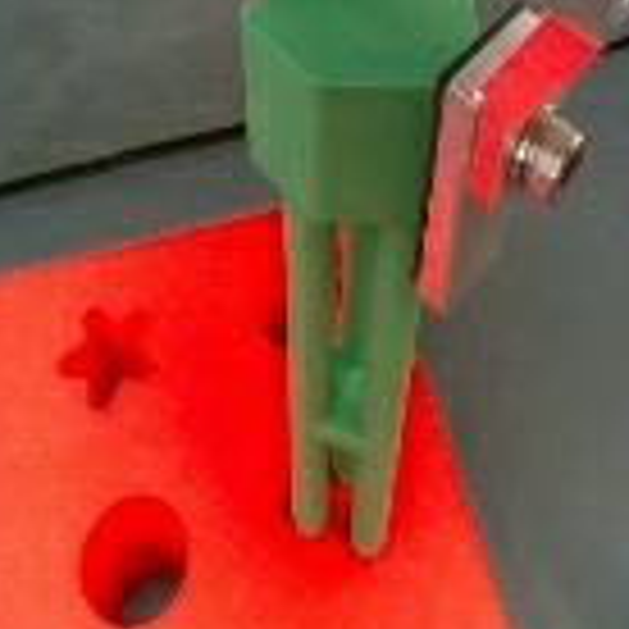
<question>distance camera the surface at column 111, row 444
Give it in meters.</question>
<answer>It's about 0.256 m away.</answer>
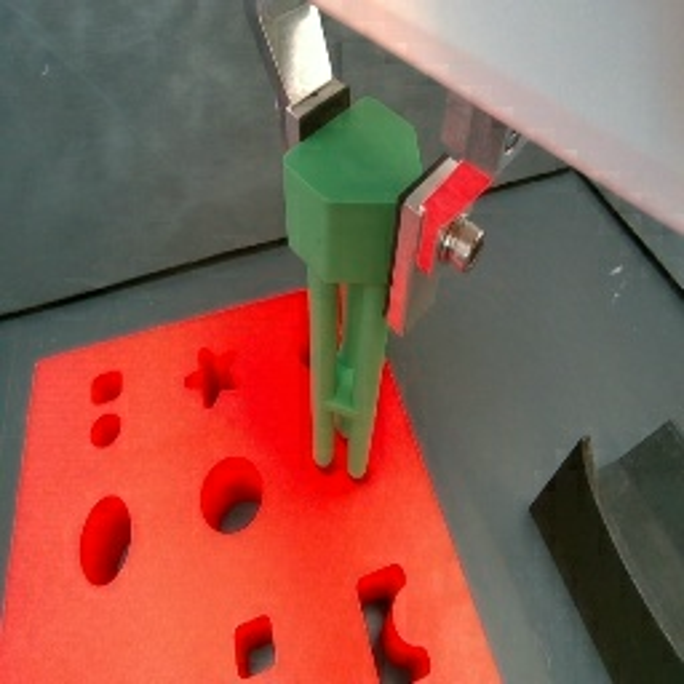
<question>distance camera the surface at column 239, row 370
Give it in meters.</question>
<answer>It's about 0.280 m away.</answer>
